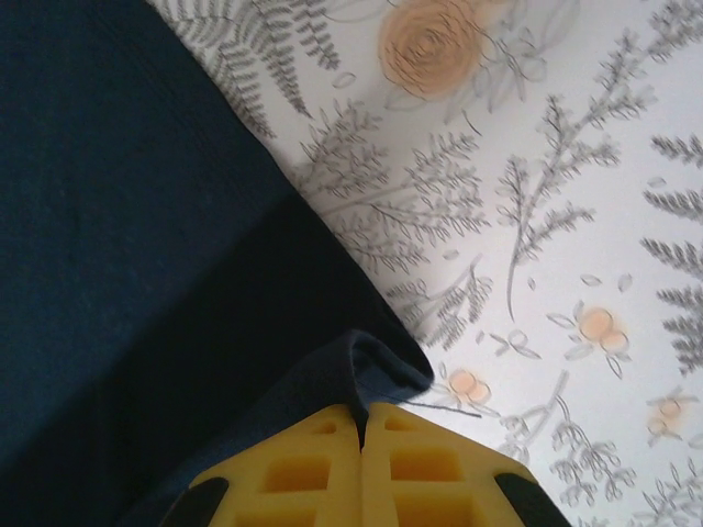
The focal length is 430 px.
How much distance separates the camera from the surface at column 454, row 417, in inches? approximately 7.2 inches
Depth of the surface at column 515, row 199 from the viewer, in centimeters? approximately 16.8 centimeters
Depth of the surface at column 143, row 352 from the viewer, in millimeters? approximately 209 millimeters
